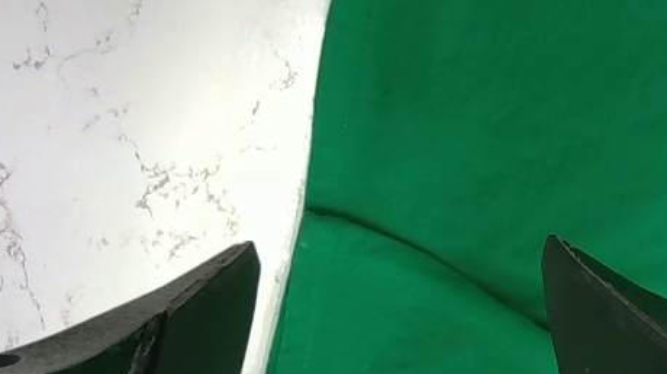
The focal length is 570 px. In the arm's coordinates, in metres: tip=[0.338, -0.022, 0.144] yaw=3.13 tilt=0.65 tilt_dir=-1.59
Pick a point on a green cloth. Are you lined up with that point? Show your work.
Green cloth: pixel (512, 125)
Going straight down, the gripper lands at: (401, 161)
Offset right in the picture ≈ 0.053 m
Offset up in the picture ≈ 0.017 m
Picture right, in the arm's axes = (cos(yaw), sin(yaw)) = (cos(3.13), sin(3.13)) = (-1.000, 0.012)
Picture up, in the arm's axes = (-sin(yaw), cos(yaw)) = (-0.012, -1.000)
Move = offset right × picture right + offset up × picture up = 0.053 × (-1.000, 0.012) + 0.017 × (-0.012, -1.000) = (-0.053, -0.016) m
Target = tip + move = (0.338, -0.022) + (-0.053, -0.016) = (0.285, -0.038) m
Length of the move = √((-0.053)² + (-0.016)²) = 0.055 m
Lined up (within 0.02 m)? 0.055 ≥ 0.02, so no
